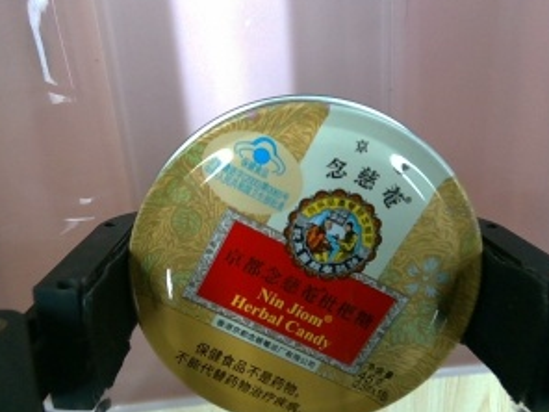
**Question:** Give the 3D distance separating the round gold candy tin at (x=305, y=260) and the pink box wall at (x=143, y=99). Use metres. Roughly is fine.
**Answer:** 0.16 m

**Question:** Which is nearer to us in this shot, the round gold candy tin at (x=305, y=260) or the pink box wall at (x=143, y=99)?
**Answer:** the round gold candy tin

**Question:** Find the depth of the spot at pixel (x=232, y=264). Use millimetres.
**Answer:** 73 mm

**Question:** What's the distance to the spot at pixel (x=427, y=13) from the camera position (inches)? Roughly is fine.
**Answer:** 8 in

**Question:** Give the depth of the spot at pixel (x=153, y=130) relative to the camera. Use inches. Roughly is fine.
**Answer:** 8 in

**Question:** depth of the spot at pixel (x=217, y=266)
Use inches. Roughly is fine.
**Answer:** 3 in

